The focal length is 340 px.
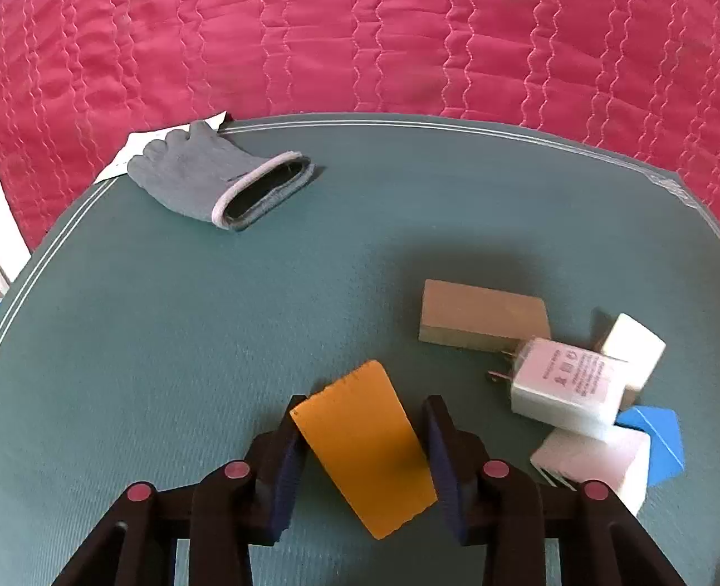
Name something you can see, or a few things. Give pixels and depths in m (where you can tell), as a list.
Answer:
- blue house-shaped block (657, 441)
- white plastic plug adapter (568, 386): 0.103 m
- orange block (365, 447): 0.094 m
- cream block (635, 349): 0.119 m
- white box (599, 461): 0.089 m
- tan wooden block (482, 316): 0.143 m

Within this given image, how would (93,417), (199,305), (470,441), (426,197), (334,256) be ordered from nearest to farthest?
(470,441) → (93,417) → (199,305) → (334,256) → (426,197)

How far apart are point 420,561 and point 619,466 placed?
7.7 centimetres

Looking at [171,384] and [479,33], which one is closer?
[171,384]

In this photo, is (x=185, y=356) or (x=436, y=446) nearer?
(x=436, y=446)

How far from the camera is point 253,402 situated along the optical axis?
13.2 centimetres

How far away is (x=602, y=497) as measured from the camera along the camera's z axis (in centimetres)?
5.5

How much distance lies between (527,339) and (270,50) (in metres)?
0.380

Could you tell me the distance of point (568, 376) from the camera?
0.106m

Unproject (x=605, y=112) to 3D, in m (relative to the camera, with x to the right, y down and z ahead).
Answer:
(0.316, -0.243, 0.318)

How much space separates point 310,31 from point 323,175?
20.0cm

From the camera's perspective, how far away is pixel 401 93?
342 mm

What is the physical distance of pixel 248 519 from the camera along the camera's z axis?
0.210ft

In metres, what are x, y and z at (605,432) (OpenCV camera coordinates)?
(0.092, 0.050, 0.096)

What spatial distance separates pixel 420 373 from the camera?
5.53 inches

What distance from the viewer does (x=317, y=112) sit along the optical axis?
0.358 metres

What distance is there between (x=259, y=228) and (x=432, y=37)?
29.0 centimetres

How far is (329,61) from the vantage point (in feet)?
1.039
